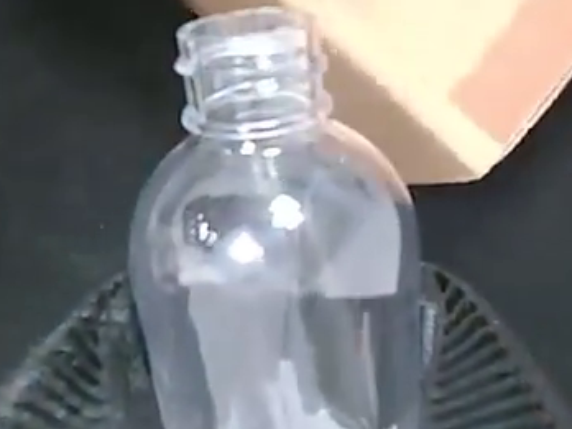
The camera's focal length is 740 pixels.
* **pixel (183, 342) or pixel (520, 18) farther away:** pixel (520, 18)
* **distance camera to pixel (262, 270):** 12.3 centimeters
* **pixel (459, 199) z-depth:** 19.7 centimeters
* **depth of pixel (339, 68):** 14.0 centimeters
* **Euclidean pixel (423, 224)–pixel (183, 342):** 8.7 centimeters
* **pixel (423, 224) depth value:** 19.5 centimeters
